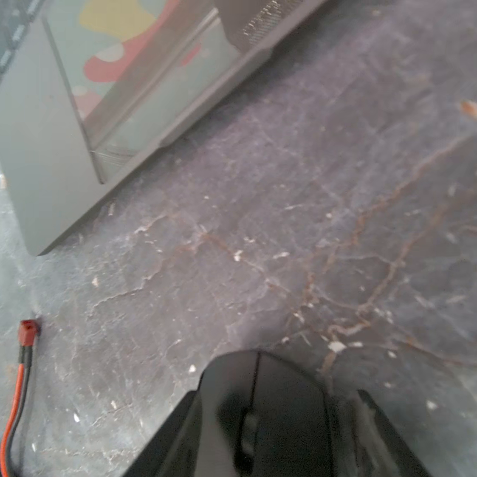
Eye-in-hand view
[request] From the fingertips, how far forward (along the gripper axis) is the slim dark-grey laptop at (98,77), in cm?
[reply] Something like 9.2 cm.
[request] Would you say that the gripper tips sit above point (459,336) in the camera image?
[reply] No.
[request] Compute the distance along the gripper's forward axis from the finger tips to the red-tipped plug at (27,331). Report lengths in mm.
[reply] Roughly 79 mm ahead of the tips.
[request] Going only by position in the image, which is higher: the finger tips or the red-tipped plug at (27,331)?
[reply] In the image, the red-tipped plug at (27,331) appears higher than the finger tips.
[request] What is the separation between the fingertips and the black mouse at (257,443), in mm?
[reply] Estimated at 13 mm.
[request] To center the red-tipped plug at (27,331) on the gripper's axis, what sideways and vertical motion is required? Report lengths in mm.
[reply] Aligning the claw with the red-tipped plug at (27,331) in the gripper's frame takes 160 mm to the left and 41 mm down.
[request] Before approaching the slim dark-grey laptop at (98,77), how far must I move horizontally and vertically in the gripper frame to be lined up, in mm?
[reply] The gripper should go 83 mm to the left and 95 mm up.
